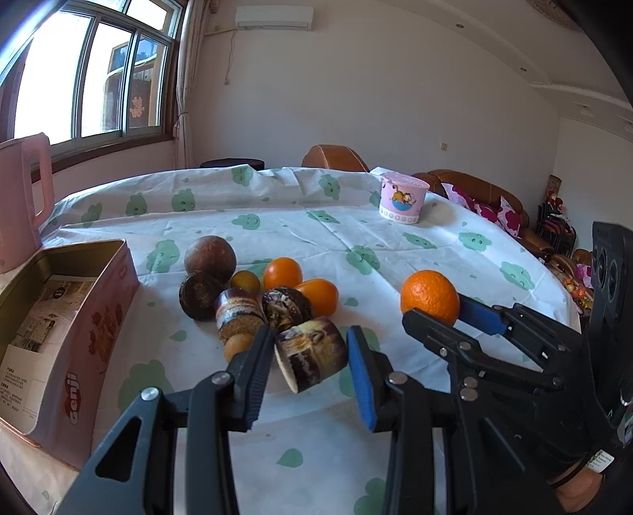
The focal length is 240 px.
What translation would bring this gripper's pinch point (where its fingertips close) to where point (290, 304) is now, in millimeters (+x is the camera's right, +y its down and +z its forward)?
(-12, -12, 31)

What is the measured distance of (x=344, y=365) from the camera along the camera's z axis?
113 millimetres

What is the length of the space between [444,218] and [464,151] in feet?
9.249

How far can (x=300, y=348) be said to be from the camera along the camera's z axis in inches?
4.22

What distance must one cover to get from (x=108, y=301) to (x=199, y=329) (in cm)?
7.9

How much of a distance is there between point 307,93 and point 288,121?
0.361 metres

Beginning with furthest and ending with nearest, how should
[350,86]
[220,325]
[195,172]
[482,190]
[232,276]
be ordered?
[482,190], [350,86], [195,172], [232,276], [220,325]

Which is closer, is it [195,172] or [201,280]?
[201,280]

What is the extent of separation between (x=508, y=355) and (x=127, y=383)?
32.1 centimetres

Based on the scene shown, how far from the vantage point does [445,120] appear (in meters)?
2.082

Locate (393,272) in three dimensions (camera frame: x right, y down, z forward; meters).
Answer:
(0.098, 0.002, 0.272)

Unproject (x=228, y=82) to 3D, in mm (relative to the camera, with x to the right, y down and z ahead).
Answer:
(-831, -1910, 1806)

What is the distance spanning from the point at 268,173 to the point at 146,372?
0.415 m

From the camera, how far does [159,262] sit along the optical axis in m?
0.234

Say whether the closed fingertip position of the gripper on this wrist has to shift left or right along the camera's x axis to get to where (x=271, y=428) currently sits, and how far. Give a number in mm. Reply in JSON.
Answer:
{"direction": "left", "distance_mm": 21}

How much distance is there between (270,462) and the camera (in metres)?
0.095

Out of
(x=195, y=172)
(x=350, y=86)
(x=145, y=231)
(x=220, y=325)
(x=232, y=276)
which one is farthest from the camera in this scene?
(x=350, y=86)

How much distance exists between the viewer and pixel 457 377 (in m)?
0.087

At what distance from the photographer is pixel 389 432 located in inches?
4.49

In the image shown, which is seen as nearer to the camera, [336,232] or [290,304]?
[290,304]

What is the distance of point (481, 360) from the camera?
0.290ft

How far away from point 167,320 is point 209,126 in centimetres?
257.4

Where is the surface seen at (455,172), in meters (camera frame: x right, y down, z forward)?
(1.672, -1.125, 2.246)

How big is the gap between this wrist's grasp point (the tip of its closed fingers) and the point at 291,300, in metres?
0.036

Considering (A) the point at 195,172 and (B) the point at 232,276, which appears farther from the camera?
(A) the point at 195,172

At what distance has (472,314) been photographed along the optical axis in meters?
0.143

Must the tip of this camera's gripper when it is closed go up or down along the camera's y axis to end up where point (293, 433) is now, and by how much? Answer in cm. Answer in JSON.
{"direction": "down", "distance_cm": 5.5}
